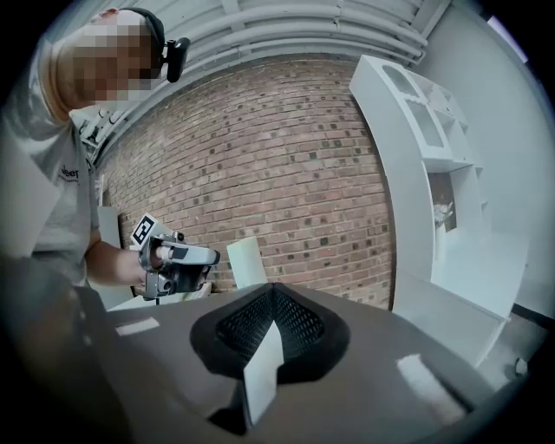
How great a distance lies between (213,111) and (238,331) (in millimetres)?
1146

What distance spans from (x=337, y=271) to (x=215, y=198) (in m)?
0.816

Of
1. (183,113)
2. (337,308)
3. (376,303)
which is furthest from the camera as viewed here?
(183,113)

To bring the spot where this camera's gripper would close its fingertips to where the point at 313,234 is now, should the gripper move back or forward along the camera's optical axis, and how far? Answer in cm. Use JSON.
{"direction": "forward", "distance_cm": 56.7}

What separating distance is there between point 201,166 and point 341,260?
3.286 ft

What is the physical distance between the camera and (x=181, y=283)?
8.41 inches

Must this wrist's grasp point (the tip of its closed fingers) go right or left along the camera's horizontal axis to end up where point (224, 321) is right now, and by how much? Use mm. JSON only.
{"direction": "left", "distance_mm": 20}

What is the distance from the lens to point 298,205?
0.677m

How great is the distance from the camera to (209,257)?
0.636 feet

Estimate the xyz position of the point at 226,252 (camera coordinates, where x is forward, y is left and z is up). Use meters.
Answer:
(0.719, 0.294, -0.190)

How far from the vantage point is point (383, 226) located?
63.5cm

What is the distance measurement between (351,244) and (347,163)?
449 millimetres

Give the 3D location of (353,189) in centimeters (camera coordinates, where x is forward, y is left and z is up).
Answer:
(64.8, -41.5, 16.7)

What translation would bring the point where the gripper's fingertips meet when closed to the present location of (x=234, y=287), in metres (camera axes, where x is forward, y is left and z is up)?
(0.612, 0.252, -0.355)

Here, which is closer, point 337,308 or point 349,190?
point 337,308

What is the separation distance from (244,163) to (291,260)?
1.983 ft

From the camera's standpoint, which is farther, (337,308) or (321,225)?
(321,225)

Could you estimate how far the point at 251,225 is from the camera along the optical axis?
70.3 centimetres

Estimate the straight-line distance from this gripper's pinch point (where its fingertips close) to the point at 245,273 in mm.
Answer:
397

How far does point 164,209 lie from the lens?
2.492ft

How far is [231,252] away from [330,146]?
0.741 metres

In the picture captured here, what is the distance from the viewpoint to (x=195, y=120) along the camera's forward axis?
730 mm

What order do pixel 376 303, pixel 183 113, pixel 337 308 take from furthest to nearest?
pixel 183 113
pixel 376 303
pixel 337 308

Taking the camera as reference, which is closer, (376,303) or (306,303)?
(306,303)

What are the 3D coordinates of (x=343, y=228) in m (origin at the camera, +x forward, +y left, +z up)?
(0.658, -0.356, -0.046)

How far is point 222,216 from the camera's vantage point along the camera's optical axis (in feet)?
2.352

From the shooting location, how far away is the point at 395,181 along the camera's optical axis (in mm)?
506
